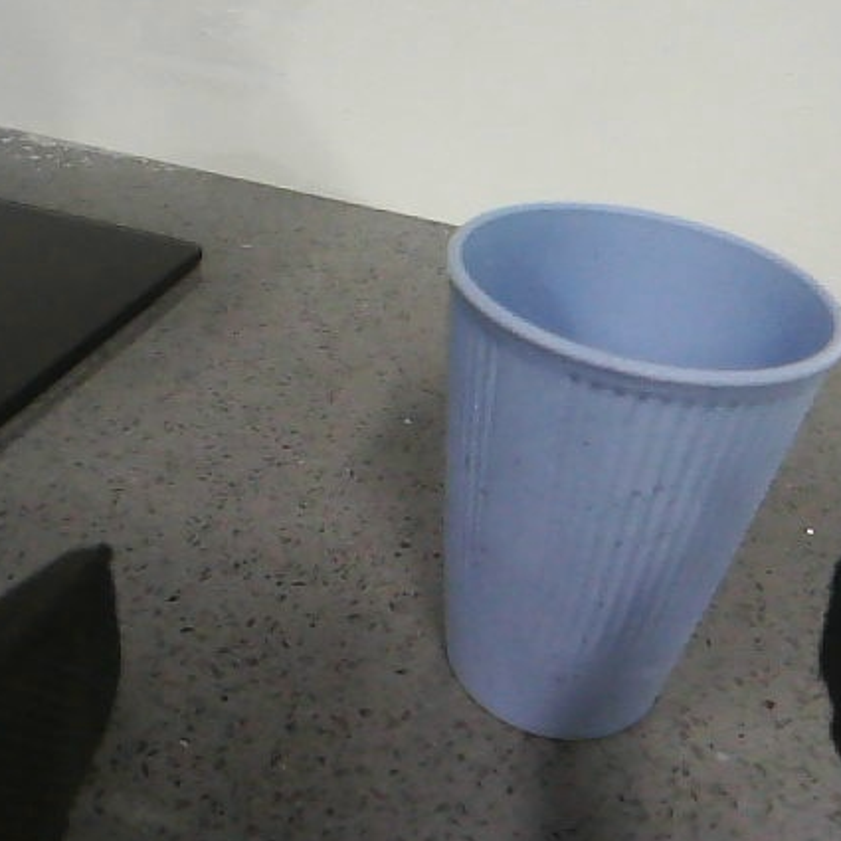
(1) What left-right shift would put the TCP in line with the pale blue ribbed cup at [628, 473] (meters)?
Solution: 0.024 m to the right
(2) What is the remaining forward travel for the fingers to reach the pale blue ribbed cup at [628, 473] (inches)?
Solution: 2.0 in
